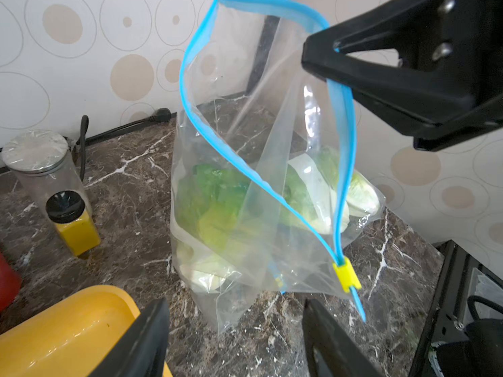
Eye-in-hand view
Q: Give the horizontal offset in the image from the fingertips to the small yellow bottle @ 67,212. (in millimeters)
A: Left by 223 millimeters.
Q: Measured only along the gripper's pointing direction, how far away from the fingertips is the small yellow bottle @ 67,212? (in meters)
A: About 0.191 meters.
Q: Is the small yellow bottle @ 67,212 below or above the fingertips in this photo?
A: Above.
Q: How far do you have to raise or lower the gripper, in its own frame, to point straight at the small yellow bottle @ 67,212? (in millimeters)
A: Down by 83 millimeters.
